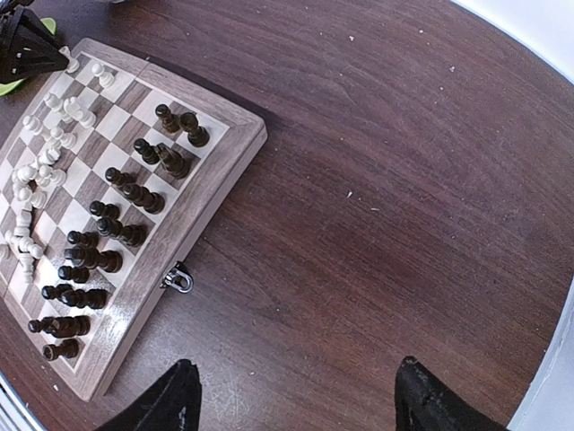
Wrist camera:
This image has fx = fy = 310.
left/right distance from the fingertips to the white pawn seen at (106, 78)
(Unit: meters) Answer in JSON. Use signs: + is left. -> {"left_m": 0.186}
how far in front of the tool tip is the board seen at (124, 107), along the approach
(Unit: meters) Answer in JSON. -> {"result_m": 0.198}
How far forward along the gripper's pointing direction does the white pawn seen at (106, 78) sit relative to the gripper's fingertips in meters? Answer in JSON. -> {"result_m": 0.213}
